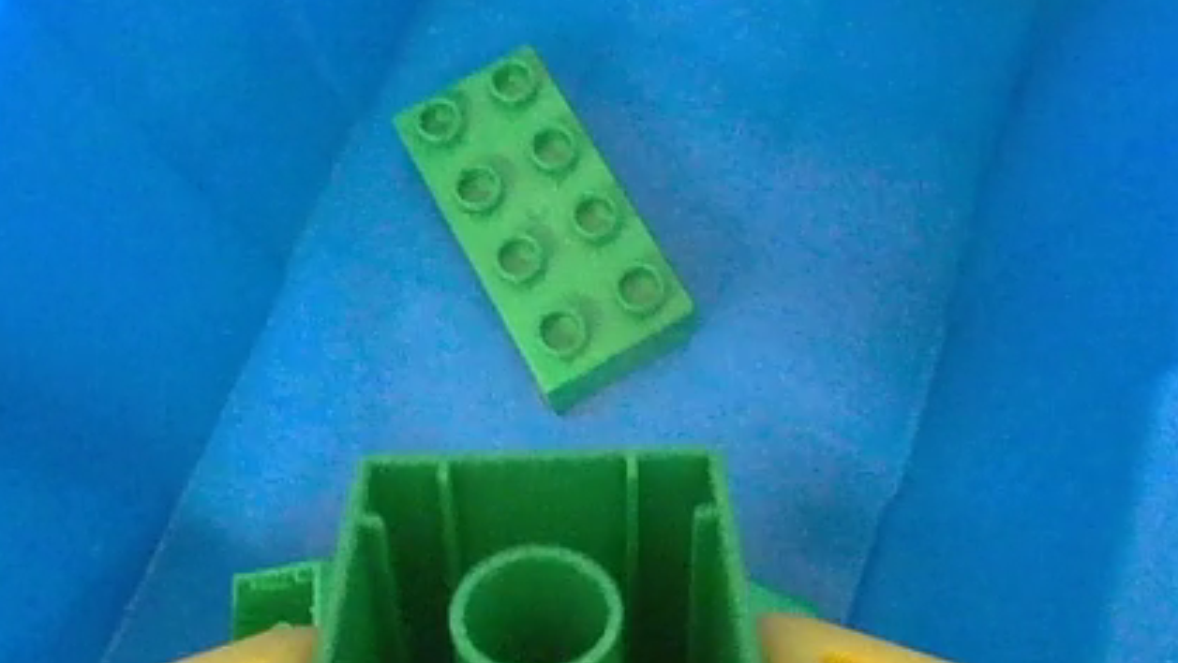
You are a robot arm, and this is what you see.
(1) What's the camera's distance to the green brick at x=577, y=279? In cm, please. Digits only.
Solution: 20.1
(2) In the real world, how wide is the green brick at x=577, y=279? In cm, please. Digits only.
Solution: 3.0
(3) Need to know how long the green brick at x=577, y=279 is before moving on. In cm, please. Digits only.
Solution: 6.4
